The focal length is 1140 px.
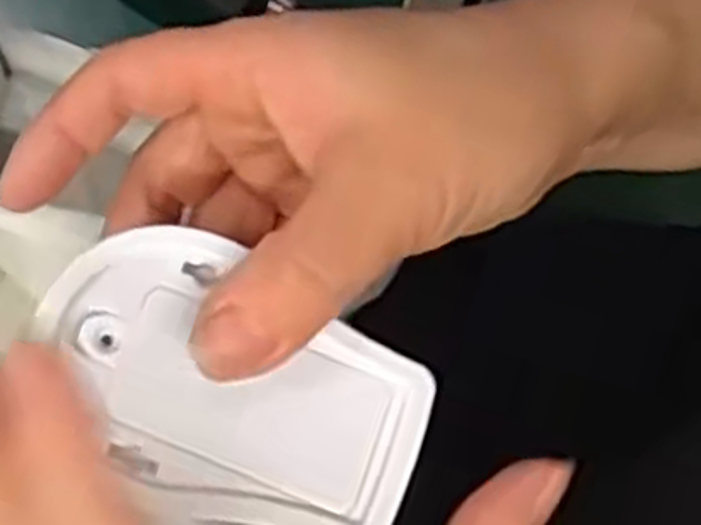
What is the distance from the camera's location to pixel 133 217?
0.304 meters

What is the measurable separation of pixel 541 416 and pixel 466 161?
0.615 feet

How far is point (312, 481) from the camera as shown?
25.9cm

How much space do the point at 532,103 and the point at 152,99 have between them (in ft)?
0.297

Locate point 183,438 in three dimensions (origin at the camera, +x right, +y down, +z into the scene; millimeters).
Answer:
(-37, 39, 254)

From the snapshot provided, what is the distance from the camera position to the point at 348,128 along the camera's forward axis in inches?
10.33

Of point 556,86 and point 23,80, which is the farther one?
point 23,80

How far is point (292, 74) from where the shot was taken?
267mm

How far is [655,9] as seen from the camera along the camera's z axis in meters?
0.295

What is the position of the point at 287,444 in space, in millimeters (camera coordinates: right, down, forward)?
(-14, 41, 260)

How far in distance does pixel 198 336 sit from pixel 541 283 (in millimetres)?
212

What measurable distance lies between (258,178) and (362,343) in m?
0.063

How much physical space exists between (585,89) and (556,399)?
17.6cm

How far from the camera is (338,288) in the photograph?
0.820 feet

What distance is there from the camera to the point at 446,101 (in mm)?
266

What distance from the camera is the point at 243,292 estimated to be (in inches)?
9.70

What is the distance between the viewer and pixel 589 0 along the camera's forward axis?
29.2 centimetres

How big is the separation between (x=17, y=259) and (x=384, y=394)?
0.407ft

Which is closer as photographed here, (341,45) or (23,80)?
(341,45)

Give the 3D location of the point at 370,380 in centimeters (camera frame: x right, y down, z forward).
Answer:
(0.4, 2.7, 26.6)
